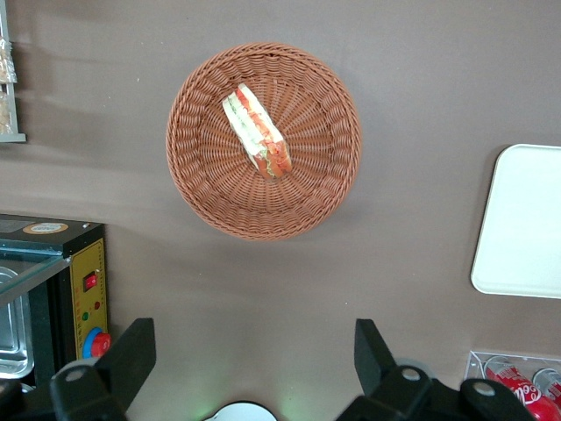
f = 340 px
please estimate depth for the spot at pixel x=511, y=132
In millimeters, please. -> 548 mm
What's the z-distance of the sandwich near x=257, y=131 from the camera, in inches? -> 17.9 in
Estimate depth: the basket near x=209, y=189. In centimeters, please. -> 56.9 cm
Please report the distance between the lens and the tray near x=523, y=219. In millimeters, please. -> 580 mm
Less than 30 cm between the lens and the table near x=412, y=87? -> no
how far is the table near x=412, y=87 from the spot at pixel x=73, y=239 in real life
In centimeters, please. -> 57.3 cm
